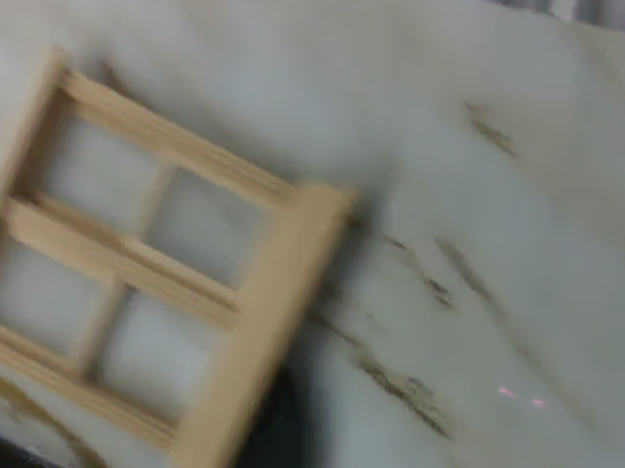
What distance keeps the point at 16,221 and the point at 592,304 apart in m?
0.267

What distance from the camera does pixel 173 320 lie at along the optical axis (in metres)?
0.417

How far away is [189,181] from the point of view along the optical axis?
0.412 metres

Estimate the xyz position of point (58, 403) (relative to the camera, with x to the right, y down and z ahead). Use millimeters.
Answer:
(-121, 81, 419)

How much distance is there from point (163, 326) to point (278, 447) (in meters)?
0.078

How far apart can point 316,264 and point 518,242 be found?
97mm

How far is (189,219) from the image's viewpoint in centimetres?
41.3

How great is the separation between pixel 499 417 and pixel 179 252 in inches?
6.62

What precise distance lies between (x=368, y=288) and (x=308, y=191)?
0.182ft

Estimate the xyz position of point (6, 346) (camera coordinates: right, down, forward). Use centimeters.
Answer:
(-14.3, 5.2, 41.0)

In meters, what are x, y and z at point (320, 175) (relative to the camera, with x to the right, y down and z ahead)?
(0.004, -0.027, 0.418)

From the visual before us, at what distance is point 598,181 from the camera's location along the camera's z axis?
42.1 centimetres

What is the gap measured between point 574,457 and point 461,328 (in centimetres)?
8.0

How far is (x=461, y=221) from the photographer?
0.420m

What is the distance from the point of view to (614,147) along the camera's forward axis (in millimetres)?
420

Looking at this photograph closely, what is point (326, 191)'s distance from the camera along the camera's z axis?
398 millimetres

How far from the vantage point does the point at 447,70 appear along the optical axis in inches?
16.44

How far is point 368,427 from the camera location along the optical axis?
0.422 metres
